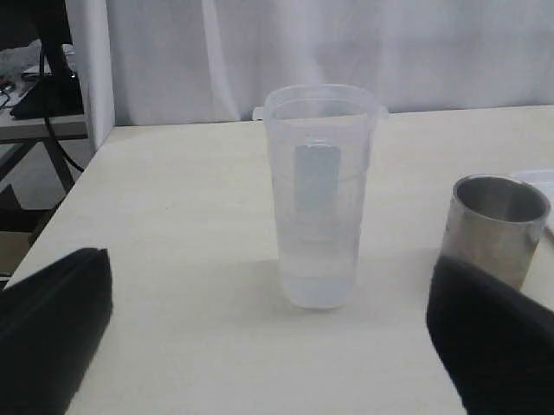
Would you say the spot at pixel (537, 198) sits under 7.9 inches away from the camera? Yes or no? no
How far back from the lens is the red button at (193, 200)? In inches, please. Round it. No red button in view, so I can't say.
how far the spot at pixel (142, 303) from the spot at pixel (213, 91)
In inches, please. Round it. 15 inches
Identify whichever of the spot at pixel (156, 176) and the container at (319, 194) lies farther from the camera. the spot at pixel (156, 176)
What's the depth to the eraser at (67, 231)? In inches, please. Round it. No eraser in view, so I can't say.
